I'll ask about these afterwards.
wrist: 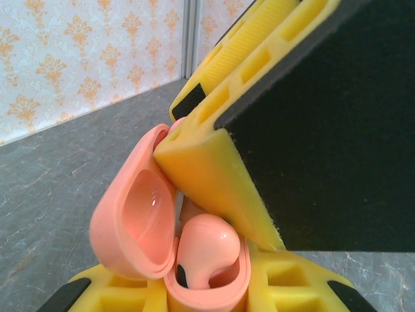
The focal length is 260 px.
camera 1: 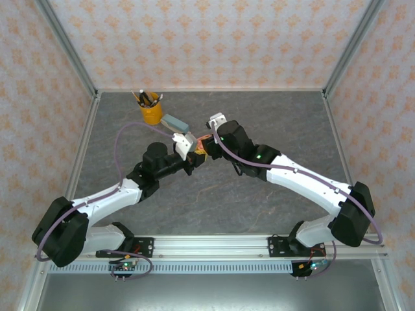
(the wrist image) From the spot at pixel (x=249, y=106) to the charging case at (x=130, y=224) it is 3.8 cm.
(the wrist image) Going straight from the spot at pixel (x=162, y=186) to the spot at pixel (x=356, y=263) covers 36.2 cm.
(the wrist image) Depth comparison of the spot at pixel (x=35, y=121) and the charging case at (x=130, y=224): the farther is the spot at pixel (x=35, y=121).
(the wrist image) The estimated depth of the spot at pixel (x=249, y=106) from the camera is 4.0 cm.
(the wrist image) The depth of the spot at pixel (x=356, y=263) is 33.2 cm.
